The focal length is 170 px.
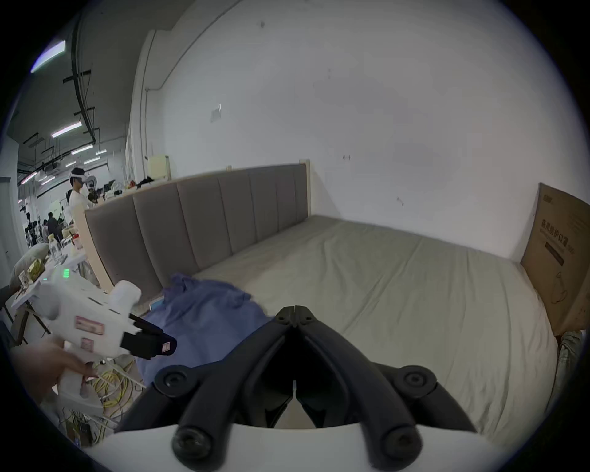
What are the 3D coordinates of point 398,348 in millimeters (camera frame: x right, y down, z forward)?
(228, 247, 288)

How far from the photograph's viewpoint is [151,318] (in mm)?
342

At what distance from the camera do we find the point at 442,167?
0.624 meters

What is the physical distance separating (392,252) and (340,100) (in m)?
0.885

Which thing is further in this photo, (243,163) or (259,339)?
(243,163)

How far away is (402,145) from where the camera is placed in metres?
0.715

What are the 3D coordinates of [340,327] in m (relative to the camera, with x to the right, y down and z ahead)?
(0.108, 0.216, 0.369)

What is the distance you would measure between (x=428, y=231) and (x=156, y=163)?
13.069 feet

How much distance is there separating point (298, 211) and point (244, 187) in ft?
1.411

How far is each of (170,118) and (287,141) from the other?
9.962 feet

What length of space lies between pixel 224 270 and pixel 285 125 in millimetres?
1032

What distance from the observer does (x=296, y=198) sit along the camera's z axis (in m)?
1.010

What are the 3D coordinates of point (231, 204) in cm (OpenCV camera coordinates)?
(-25.2, -12.6, 66.1)

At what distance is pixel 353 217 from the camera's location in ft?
3.413

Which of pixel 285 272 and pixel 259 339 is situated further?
pixel 285 272

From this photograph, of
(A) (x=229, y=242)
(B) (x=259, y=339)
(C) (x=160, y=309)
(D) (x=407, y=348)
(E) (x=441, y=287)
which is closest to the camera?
(B) (x=259, y=339)

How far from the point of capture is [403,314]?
0.373 m

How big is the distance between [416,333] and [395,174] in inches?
30.92

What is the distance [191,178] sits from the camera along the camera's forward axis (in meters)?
0.512

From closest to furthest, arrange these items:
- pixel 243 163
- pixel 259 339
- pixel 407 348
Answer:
1. pixel 259 339
2. pixel 407 348
3. pixel 243 163

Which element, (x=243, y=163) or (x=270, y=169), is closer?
(x=270, y=169)

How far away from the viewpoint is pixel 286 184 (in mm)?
914

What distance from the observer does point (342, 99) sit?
78.4 centimetres
